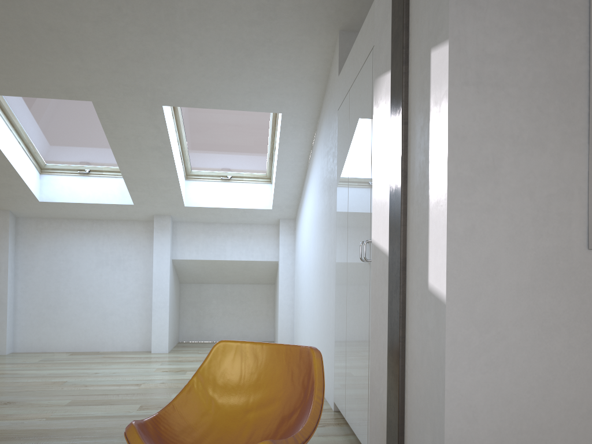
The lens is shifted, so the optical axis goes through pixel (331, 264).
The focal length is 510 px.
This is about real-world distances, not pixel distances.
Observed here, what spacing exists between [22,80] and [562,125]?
14.3ft

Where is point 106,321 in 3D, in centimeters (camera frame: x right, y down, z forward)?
(-283, 71, 644)

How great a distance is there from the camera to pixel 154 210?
629cm

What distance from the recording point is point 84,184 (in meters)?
6.04

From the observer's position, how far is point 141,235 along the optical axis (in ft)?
21.4

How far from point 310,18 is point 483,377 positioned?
324 centimetres

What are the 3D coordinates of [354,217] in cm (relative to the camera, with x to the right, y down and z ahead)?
(14, -29, 319)

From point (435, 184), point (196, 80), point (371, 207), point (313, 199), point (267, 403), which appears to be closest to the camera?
point (435, 184)

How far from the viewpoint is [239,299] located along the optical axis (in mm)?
7533

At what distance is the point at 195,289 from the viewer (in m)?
7.43

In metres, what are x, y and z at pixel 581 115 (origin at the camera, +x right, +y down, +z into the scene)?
(0.66, -0.40, 1.36)

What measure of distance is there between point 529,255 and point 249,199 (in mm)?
5304

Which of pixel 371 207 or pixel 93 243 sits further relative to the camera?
pixel 93 243

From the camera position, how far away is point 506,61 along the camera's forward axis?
52.4 inches

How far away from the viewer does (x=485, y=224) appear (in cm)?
132

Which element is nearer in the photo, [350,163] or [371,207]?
[371,207]

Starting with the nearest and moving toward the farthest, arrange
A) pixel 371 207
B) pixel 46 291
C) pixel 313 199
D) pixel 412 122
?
pixel 412 122, pixel 371 207, pixel 313 199, pixel 46 291

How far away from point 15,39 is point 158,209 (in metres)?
2.67

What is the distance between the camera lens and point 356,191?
3.11 metres

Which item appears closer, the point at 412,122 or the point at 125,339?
the point at 412,122

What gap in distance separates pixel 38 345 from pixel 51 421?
10.9 ft

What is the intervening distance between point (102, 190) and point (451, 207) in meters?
5.70

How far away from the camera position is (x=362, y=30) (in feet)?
9.93
